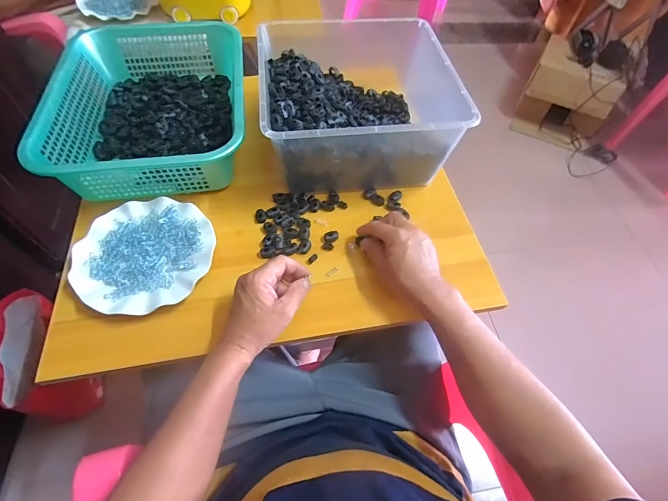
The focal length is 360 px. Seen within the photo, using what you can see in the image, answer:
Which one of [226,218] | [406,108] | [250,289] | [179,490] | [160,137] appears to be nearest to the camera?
[179,490]

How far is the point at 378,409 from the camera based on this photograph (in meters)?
0.464

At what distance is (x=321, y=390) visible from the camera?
485mm

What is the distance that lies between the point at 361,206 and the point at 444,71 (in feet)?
0.817

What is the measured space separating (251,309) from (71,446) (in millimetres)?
800

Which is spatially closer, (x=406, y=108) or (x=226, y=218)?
(x=226, y=218)

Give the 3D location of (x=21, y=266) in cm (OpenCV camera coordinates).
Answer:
(-70.6, 3.6, 81.5)

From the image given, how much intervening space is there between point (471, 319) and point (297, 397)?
0.792 feet

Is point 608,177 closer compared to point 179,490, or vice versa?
point 179,490

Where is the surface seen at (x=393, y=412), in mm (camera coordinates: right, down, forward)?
(77, 209, 464)

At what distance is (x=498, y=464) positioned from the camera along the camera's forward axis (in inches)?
16.68

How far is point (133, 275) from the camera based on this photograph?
0.487 m

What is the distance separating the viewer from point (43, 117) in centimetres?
53.4

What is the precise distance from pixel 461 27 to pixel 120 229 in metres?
2.131

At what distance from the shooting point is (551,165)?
1.402 metres

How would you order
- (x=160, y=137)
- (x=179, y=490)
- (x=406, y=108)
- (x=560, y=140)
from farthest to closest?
(x=560, y=140) > (x=406, y=108) > (x=160, y=137) > (x=179, y=490)

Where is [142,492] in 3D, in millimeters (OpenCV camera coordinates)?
(-160, 203, 302)

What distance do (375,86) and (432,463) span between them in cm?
65.1

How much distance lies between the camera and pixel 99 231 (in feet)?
1.688

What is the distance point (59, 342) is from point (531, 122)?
169.0 cm

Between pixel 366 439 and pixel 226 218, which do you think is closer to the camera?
pixel 366 439

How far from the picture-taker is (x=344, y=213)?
576 millimetres

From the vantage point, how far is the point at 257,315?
15.96 inches
